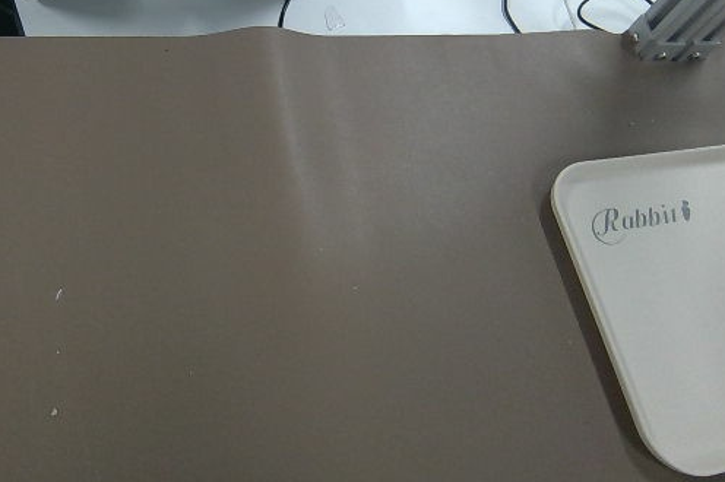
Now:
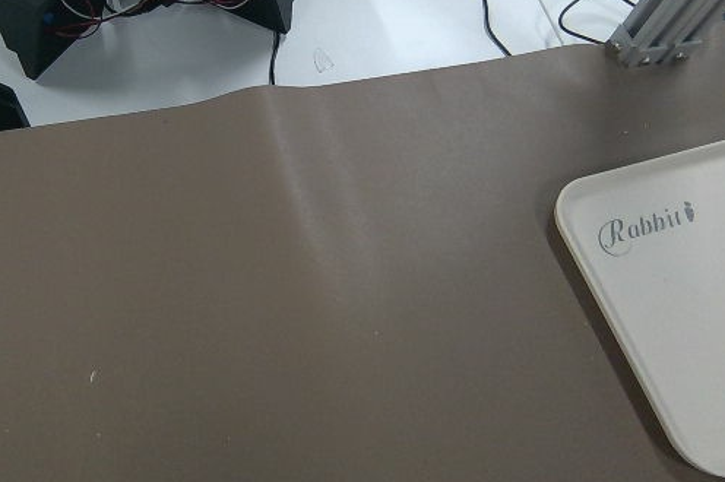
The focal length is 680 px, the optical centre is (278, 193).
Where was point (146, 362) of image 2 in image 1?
[116, 287]
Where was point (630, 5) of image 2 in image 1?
[650, 3]
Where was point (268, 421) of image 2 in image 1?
[233, 361]
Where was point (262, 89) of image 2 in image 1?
[268, 30]
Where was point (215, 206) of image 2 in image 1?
[207, 141]
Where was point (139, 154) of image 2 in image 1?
[135, 78]
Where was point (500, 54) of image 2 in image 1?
[514, 33]
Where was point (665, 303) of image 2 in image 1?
[650, 296]
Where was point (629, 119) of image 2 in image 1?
[637, 111]
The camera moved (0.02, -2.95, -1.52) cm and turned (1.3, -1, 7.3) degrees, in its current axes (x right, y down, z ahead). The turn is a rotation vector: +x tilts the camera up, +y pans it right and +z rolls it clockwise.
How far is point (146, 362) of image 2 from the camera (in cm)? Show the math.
Match in image 1: (116, 287)
Lens distortion: small
Without the rotation = (116, 287) rotated by (-1.3, 1, -7.3) degrees = (142, 321)
Disparity in y = 321 − 362 = -41 px
Pixels from centre = 321 − 193 = 128 px
Depth = (focal length × move down − pixels from centre × move ahead) ÷ disparity = (680 × (-2.95) − 128 × (-1.52)) ÷ (-41) = (-2006 − (-194.56)) ÷ (-41) = -1811.44 ÷ (-41) = 44.2 cm
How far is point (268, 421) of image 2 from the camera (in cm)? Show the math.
Match in image 1: (233, 361)
Lens distortion: small
Without the rotation = (233, 361) rotated by (-1.3, 1, -7.3) degrees = (267, 381)
Disparity in y = 381 − 421 = -40 px
Pixels from centre = 381 − 193 = 188 px
Depth = (focal length × move down − pixels from centre × move ahead) ÷ disparity = (680 × (-2.95) − 188 × (-1.52)) ÷ (-40) = (-2006 − (-285.76)) ÷ (-40) = -1720.24 ÷ (-40) = 43.0 cm
